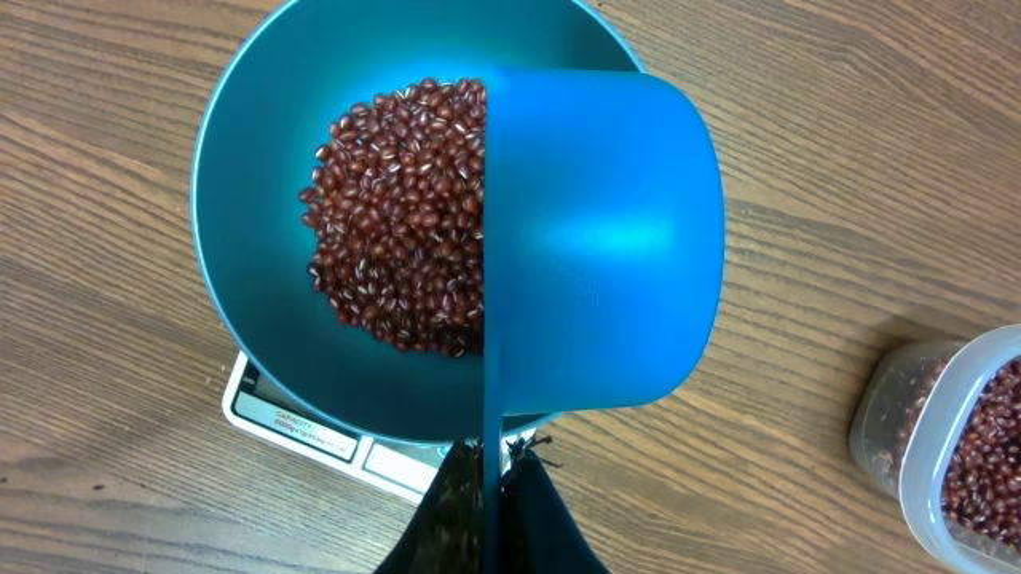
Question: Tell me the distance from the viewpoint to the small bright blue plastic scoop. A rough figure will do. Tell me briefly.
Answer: 9 centimetres.

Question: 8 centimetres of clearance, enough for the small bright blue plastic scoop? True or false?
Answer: true

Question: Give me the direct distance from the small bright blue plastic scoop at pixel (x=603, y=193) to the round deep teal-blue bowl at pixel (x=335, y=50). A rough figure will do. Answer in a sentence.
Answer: I'd say 15 centimetres.

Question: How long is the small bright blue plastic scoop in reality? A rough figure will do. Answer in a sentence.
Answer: I'd put the small bright blue plastic scoop at 7 centimetres.

